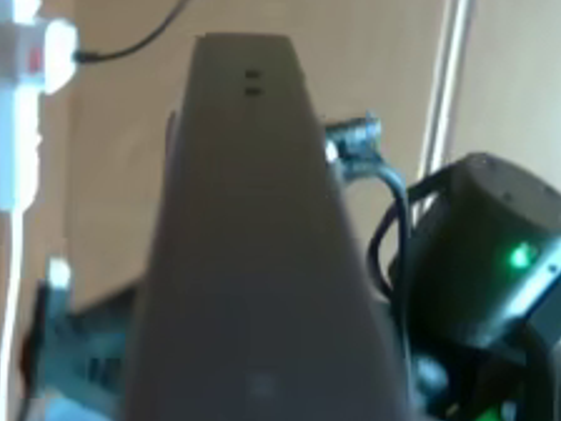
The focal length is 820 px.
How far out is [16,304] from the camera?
68.0cm

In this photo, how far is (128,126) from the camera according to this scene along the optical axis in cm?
98.8

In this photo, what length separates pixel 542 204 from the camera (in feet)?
1.111

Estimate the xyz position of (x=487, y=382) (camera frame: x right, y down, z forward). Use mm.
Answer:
(87, 74, 357)

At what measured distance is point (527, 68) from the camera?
39.56 inches

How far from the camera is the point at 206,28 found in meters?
0.976

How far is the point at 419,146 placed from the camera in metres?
1.015

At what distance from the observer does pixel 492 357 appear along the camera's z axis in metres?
0.358

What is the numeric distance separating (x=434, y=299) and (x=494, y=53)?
2.349 ft

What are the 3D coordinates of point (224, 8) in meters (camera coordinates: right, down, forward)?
(-0.069, -0.232, 0.972)

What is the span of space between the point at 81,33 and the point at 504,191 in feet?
2.436

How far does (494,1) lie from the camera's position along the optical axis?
3.241 feet

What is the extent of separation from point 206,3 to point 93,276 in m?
0.360

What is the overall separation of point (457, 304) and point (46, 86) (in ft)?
1.236

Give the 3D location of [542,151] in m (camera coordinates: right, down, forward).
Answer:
(0.306, -0.067, 1.028)

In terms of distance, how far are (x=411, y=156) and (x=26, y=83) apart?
0.545 m

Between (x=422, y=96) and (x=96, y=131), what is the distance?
38.9 centimetres

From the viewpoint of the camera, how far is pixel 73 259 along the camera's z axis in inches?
39.83
